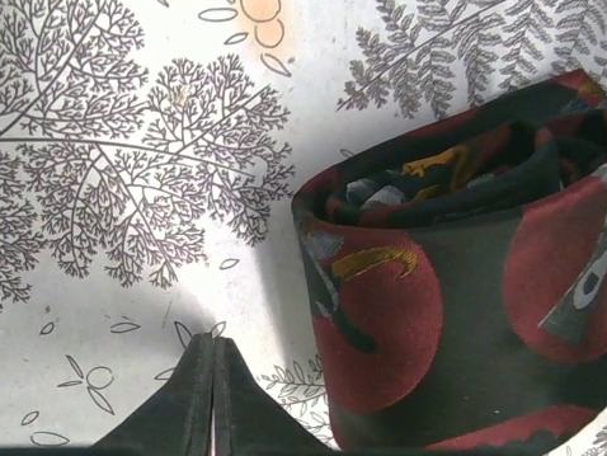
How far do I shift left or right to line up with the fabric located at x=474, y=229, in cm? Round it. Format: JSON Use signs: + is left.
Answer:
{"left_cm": -5}
